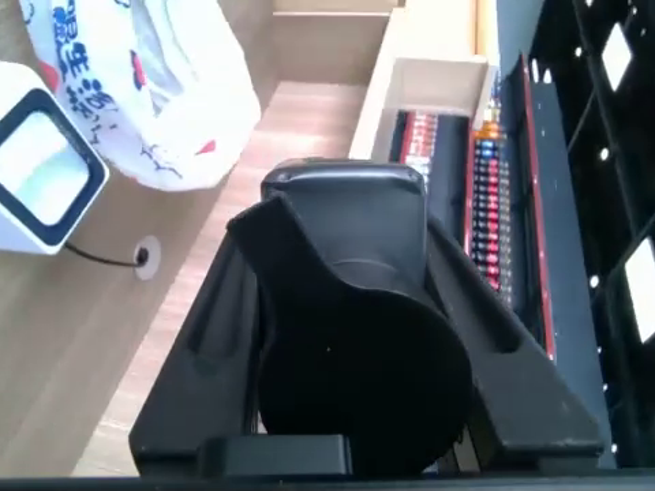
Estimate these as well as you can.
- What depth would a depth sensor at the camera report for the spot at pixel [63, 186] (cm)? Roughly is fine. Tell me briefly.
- The distance from the camera to the spot at pixel [63, 186] is 32 centimeters.
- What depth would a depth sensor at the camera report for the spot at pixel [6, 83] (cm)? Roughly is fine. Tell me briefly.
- The distance from the camera to the spot at pixel [6, 83] is 28 centimeters.
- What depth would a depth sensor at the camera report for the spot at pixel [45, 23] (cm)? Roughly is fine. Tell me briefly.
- The distance from the camera to the spot at pixel [45, 23] is 33 centimeters.
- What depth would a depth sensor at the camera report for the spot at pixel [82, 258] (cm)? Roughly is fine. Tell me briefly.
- The distance from the camera to the spot at pixel [82, 258] is 44 centimeters.
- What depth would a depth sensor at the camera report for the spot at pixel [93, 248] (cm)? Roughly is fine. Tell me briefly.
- The distance from the camera to the spot at pixel [93, 248] is 45 centimeters.
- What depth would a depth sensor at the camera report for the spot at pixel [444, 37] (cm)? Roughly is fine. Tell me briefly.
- The distance from the camera to the spot at pixel [444, 37] is 90 centimeters.
